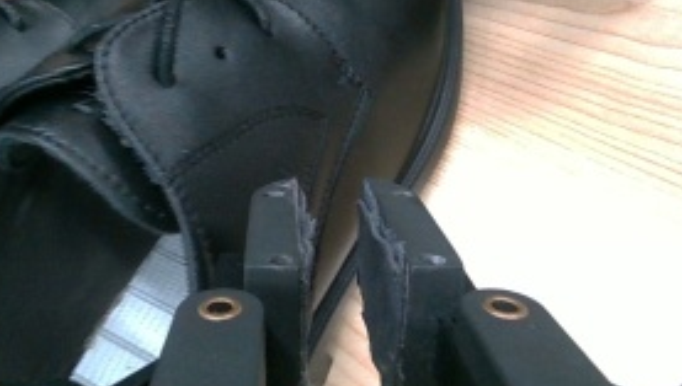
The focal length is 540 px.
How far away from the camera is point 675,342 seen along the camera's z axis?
0.511ft

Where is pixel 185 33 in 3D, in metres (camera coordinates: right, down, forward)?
(-0.028, -0.029, 0.096)

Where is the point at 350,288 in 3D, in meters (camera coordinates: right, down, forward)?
(0.003, 0.032, 0.181)

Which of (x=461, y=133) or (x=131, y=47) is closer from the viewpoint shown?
(x=131, y=47)

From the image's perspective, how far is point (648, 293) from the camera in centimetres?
16.3

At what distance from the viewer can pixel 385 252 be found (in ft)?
0.275

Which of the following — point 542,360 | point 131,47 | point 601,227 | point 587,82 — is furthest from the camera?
point 587,82

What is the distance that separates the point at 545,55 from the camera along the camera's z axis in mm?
202

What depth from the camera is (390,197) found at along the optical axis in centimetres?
9.7

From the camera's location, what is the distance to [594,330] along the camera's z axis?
6.35 inches

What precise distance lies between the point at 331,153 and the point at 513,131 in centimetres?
9.4

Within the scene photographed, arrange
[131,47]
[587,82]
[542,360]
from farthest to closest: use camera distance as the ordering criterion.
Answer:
[587,82] > [131,47] > [542,360]

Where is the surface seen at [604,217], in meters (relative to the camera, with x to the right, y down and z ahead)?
(0.081, 0.008, 0.174)

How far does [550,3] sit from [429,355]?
0.176 meters

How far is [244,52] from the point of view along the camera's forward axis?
10.4 cm

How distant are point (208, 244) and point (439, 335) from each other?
0.042 m

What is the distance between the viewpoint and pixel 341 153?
0.128m

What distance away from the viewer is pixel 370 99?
139 mm

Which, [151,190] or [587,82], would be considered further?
[587,82]

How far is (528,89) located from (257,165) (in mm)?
131

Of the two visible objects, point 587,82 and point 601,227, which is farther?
point 587,82

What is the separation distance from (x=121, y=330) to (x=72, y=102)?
0.122 metres

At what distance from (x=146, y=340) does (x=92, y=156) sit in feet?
0.378
